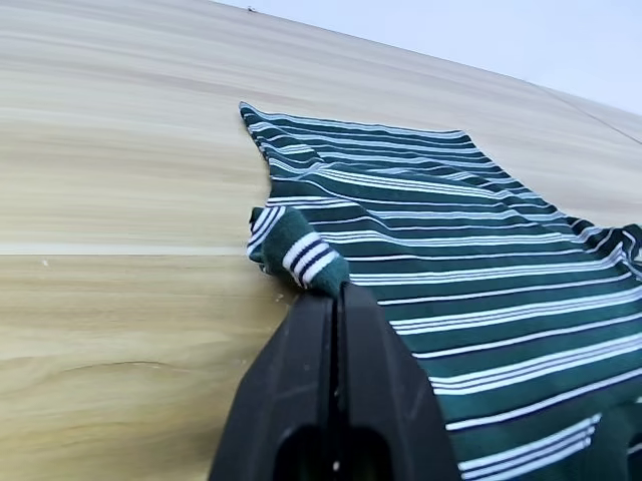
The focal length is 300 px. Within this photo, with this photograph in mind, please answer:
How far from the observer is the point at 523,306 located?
178mm

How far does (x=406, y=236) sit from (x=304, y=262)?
126 millimetres

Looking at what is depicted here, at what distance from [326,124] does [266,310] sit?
0.787 feet

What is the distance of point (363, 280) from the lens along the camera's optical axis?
0.164 m

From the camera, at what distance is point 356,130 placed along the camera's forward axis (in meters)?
0.337

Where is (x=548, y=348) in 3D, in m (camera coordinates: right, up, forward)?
(0.118, -0.046, 0.161)

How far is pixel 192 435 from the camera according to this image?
0.120 metres

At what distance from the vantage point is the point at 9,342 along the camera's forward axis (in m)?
0.123

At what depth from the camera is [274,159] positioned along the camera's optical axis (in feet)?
0.828

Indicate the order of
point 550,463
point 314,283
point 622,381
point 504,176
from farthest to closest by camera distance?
point 504,176 → point 622,381 → point 550,463 → point 314,283

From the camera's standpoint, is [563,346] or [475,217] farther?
[475,217]

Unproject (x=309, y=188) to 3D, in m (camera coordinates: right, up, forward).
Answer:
(-0.012, 0.054, 0.225)

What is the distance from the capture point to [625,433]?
5.46 inches

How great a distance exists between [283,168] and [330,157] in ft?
0.182

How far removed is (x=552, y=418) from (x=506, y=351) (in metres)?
0.033

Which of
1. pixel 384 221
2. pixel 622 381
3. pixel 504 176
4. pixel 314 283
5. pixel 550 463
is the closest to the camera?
pixel 314 283

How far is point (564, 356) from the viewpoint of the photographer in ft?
0.526

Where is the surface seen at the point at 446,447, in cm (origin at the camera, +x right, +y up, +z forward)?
(2.0, -3.1, 5.0)

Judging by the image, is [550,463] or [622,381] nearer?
[550,463]

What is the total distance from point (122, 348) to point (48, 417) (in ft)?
0.109

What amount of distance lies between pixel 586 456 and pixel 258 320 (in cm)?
15.5

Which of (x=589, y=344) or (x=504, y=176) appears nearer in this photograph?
(x=589, y=344)

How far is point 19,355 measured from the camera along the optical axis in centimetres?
12.1
